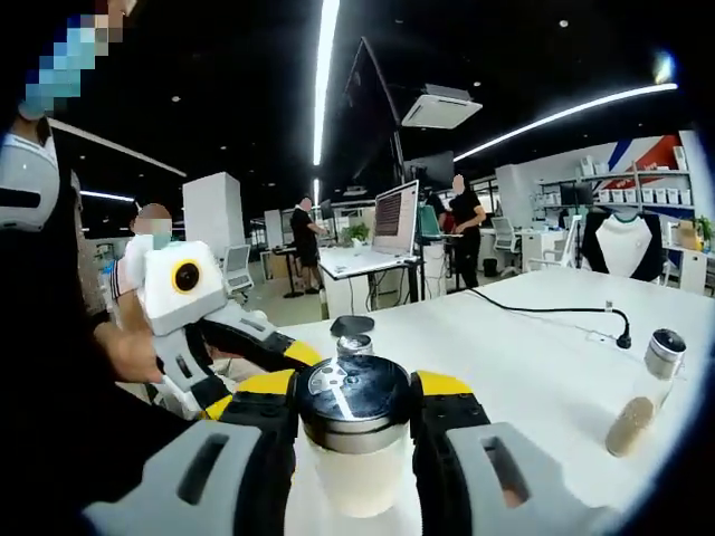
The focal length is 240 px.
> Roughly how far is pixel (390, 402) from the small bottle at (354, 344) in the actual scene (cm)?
18.5 centimeters
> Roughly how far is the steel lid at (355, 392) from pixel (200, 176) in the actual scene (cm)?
598.2 centimeters
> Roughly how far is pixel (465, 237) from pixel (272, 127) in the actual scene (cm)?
332.6 centimeters
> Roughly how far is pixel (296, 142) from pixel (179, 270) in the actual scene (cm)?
454.2 centimeters
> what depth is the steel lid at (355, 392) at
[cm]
9.7 centimeters
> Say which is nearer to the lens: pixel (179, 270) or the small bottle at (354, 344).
pixel (179, 270)
